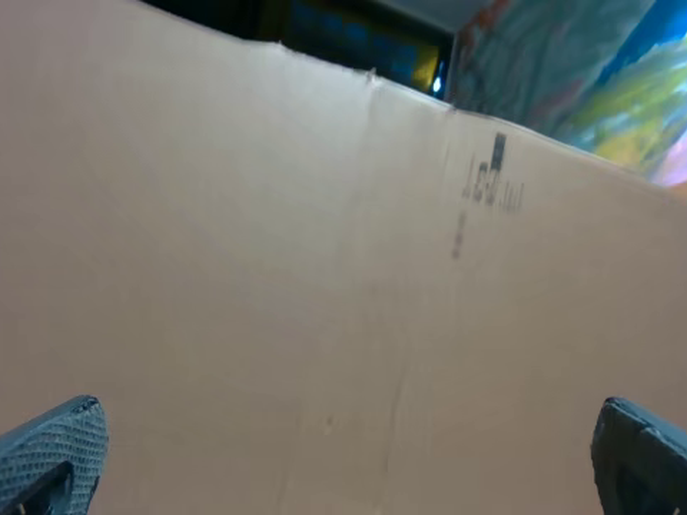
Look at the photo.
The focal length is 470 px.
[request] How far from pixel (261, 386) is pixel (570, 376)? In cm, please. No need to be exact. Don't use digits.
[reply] Fifty-two centimetres
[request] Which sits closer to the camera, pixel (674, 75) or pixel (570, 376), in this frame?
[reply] Pixel (570, 376)
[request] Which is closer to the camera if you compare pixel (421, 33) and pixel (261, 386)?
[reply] Pixel (261, 386)
